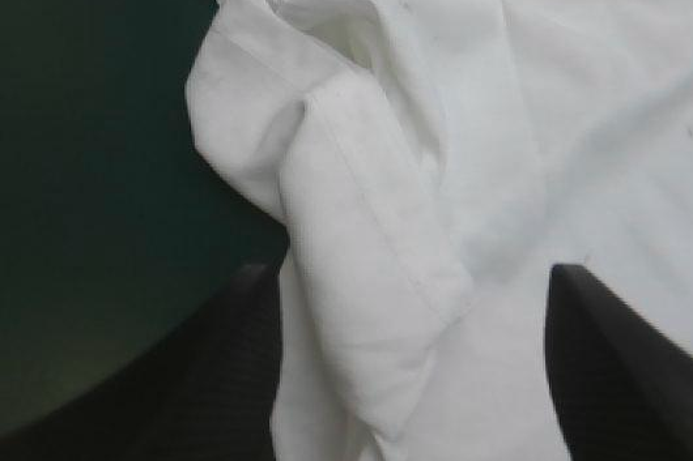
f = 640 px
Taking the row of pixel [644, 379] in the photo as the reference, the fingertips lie above it.
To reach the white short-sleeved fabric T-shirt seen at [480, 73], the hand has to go right.
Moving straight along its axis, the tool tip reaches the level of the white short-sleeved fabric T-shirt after 19 centimeters.
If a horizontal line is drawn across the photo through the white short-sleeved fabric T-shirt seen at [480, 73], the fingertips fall below it.
